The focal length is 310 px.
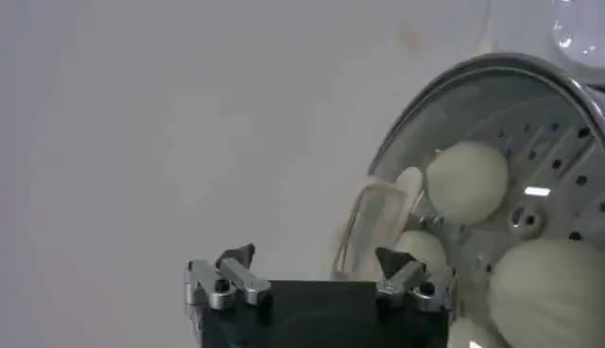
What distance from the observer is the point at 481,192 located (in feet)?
0.88

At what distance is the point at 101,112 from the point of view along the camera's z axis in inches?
19.74

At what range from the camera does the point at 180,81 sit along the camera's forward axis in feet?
1.69

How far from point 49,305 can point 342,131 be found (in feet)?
1.87

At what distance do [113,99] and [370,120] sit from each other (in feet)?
1.43

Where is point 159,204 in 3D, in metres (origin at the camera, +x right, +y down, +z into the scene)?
(-0.236, 0.051, 0.520)

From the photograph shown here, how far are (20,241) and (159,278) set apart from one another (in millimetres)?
221

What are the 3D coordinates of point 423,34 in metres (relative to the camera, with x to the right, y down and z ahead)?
(0.229, -0.260, 0.576)

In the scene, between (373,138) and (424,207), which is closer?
(424,207)

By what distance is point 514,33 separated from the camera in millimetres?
519

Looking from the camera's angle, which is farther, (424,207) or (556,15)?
(556,15)

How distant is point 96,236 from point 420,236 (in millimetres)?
498

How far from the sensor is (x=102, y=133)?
1.652ft

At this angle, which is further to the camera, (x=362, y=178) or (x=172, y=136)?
(x=362, y=178)

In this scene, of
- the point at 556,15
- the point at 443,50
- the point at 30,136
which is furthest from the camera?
the point at 443,50

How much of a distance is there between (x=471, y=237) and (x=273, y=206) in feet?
1.09

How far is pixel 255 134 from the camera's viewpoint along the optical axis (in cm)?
53.7

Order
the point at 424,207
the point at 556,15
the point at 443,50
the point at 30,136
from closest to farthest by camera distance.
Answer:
1. the point at 424,207
2. the point at 556,15
3. the point at 30,136
4. the point at 443,50

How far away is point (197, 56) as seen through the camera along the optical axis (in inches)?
20.32

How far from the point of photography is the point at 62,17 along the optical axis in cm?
48.7

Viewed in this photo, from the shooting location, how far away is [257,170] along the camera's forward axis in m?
0.54

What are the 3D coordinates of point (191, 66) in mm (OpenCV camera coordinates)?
(-181, -179, 516)

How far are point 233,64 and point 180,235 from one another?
0.995ft
